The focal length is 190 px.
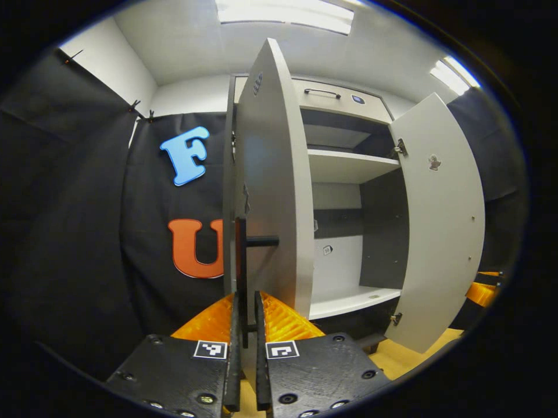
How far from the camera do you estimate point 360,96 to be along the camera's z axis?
0.448 m

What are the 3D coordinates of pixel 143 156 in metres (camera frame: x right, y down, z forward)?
(-0.623, -0.290, 0.672)

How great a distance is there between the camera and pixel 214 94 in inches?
50.54

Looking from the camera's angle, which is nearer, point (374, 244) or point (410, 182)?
point (410, 182)

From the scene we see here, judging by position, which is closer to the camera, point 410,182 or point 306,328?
point 306,328

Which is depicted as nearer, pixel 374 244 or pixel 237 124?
pixel 237 124

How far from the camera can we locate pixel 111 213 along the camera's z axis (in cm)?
50.6

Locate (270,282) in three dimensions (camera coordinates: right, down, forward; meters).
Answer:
(-0.006, 0.078, 0.162)

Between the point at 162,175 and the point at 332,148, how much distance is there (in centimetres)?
73.4

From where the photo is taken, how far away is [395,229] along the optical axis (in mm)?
490

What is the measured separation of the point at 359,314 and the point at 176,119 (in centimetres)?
133.3

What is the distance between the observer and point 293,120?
5.47 inches

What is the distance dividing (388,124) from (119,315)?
124.4 centimetres

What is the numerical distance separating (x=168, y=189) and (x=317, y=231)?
2.112 ft

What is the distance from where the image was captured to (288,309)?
0.104 m

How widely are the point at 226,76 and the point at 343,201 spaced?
1.729 metres

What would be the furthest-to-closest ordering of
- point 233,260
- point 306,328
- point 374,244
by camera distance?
1. point 374,244
2. point 233,260
3. point 306,328

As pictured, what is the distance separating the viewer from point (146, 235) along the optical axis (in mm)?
618

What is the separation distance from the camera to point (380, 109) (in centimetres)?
45.0

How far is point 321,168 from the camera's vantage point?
493 mm

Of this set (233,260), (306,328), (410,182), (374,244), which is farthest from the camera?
(374,244)

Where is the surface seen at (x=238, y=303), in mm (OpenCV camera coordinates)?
(-26, 73, 108)

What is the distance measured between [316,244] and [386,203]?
295 millimetres
